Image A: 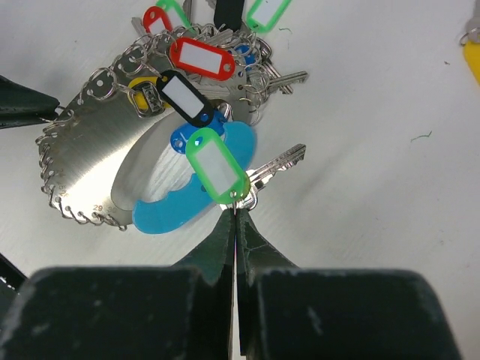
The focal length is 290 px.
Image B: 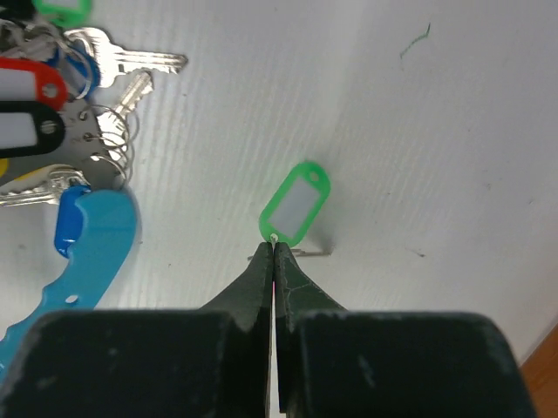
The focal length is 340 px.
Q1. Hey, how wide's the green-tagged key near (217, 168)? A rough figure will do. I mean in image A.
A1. about 0.02 metres

